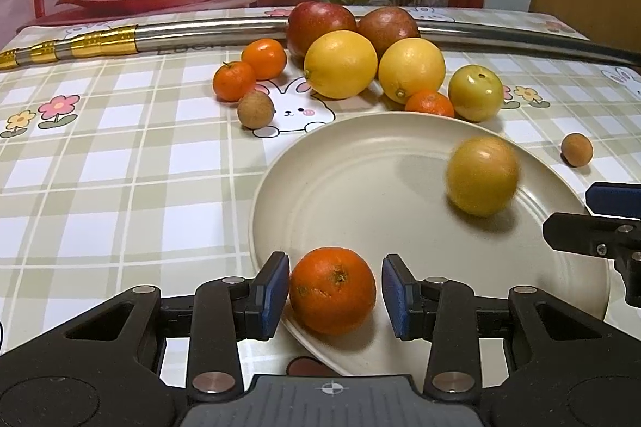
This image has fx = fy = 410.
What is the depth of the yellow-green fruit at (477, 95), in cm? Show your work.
Actual size ≈ 4.8 cm
Edge pixels: (464, 65), (488, 120)
Apparent size = √((488 − 464)² + (120 − 65)²) = 60 px
Distance from the camera = focal length × actual size / apparent size = 410 × 4.8 / 60 = 32.8 cm
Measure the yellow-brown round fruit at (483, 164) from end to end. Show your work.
Actual size ≈ 4.9 cm
Edge pixels: (483, 136), (483, 218)
Apparent size = 218 − 136 = 82 px
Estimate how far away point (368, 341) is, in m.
0.171
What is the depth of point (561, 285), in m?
0.198
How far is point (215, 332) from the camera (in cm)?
7.7
